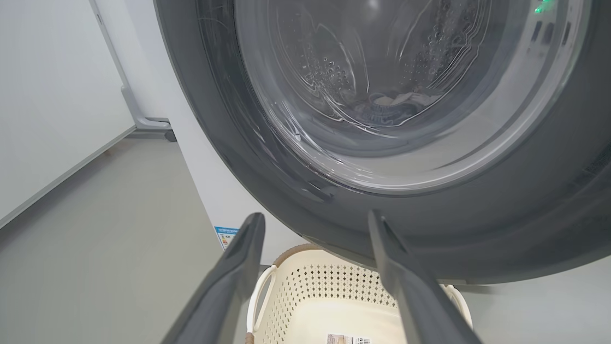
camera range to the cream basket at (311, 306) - 51 cm
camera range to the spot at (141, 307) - 53 cm
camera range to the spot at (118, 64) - 105 cm
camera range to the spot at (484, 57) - 31 cm
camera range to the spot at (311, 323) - 48 cm
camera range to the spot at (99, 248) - 66 cm
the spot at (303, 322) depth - 48 cm
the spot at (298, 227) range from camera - 36 cm
